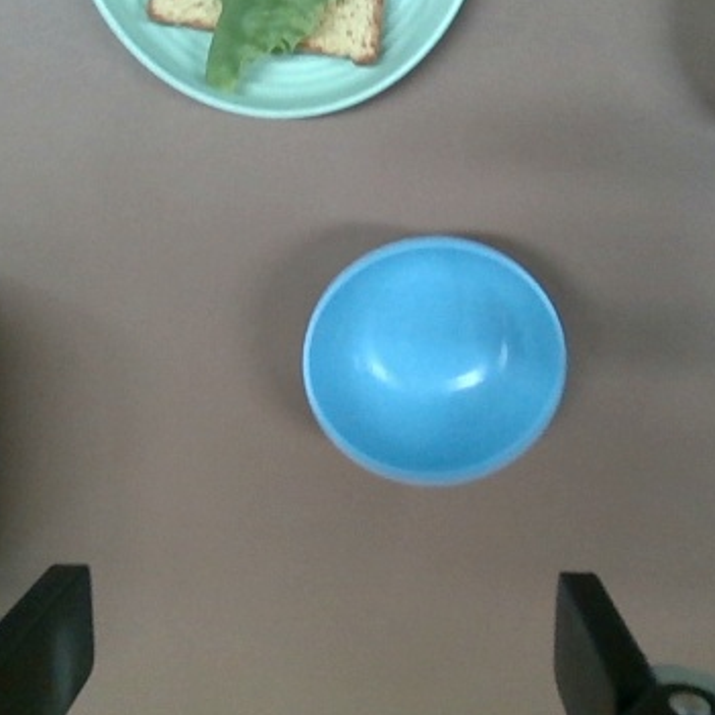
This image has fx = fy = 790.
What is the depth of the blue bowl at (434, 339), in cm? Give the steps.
True size: about 13.9 cm
Edge pixels: (304, 360), (565, 360)
Apparent size = 565 - 304 = 261 px
Depth = focal length * true size / apparent size = 790 * 13.9 / 261 = 42.1 cm
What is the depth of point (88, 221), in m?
0.447
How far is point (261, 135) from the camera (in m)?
0.429
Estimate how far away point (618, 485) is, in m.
0.488
